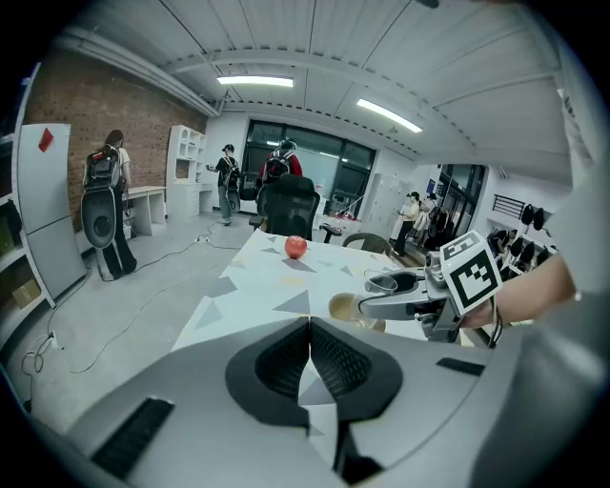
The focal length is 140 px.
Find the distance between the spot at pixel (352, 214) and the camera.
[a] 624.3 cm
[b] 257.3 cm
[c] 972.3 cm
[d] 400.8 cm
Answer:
[d] 400.8 cm
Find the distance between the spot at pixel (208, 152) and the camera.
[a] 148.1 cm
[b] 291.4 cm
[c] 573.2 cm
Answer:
[b] 291.4 cm
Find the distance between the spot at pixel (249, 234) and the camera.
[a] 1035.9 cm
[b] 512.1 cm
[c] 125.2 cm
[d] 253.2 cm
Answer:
[d] 253.2 cm
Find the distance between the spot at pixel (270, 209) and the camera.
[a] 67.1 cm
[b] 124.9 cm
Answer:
[b] 124.9 cm
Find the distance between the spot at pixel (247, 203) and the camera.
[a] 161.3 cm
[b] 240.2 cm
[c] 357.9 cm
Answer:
[c] 357.9 cm
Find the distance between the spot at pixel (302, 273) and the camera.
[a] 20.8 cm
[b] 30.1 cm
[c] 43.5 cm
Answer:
[c] 43.5 cm
